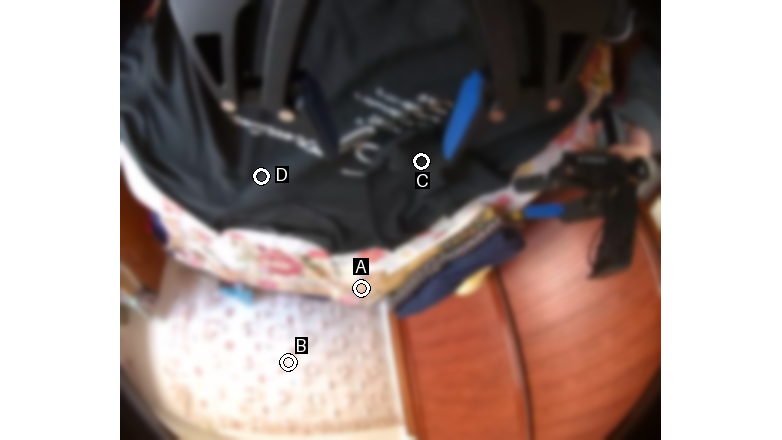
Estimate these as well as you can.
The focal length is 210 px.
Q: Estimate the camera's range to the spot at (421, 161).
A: ~20.1 centimeters
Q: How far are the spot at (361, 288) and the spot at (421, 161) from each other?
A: ~108.7 centimeters
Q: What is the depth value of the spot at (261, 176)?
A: ~20.4 centimeters
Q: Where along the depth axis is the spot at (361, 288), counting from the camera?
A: ~113.7 centimeters
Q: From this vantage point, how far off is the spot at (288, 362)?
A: ~128.1 centimeters
